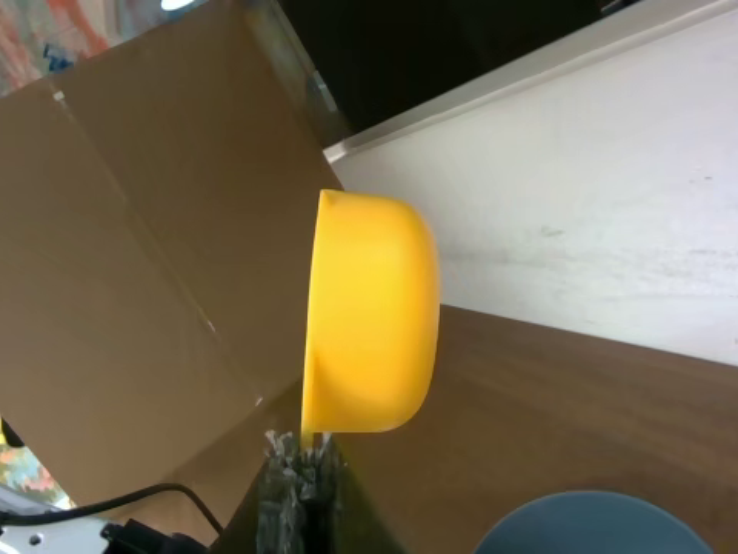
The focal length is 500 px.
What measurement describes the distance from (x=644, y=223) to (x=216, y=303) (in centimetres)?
75.2

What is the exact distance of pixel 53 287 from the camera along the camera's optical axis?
856mm

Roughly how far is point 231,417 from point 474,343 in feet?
1.698

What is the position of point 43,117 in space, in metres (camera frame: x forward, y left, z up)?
(0.832, 0.583, 0.286)

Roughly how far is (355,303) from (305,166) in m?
1.016

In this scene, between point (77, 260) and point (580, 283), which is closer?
point (580, 283)

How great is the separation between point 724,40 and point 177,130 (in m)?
0.845

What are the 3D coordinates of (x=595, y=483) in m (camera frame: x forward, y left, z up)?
(0.527, -0.226, -0.208)

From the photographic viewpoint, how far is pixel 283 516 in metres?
0.063

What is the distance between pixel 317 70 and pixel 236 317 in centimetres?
56.1

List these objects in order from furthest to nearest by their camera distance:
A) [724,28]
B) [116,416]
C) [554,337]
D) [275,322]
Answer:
[275,322]
[116,416]
[554,337]
[724,28]

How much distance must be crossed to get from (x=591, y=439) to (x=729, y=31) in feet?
1.328

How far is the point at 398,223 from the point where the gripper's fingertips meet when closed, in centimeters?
5.0

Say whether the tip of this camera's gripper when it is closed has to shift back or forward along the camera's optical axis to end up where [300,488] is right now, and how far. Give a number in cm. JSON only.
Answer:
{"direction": "back", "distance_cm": 2.2}

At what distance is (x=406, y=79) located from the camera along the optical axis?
1035 mm

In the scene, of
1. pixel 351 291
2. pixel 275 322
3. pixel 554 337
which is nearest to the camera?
pixel 351 291

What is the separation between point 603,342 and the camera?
71.4 centimetres

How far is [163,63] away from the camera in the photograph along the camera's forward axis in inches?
36.33

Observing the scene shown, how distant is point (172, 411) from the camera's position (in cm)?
96.2

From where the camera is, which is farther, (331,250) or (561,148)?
(561,148)

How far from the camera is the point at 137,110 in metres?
0.907

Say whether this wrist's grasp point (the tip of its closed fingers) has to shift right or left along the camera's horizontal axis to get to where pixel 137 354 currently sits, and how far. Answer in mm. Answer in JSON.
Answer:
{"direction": "left", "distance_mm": 440}

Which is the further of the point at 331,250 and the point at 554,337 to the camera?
the point at 554,337

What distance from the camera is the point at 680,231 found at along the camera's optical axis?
53.5 cm

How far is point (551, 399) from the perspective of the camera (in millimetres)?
664

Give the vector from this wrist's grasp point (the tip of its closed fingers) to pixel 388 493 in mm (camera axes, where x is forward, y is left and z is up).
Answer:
(553, -33, -243)

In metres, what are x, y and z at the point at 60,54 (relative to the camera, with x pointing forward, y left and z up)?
(2.031, 1.346, 0.973)
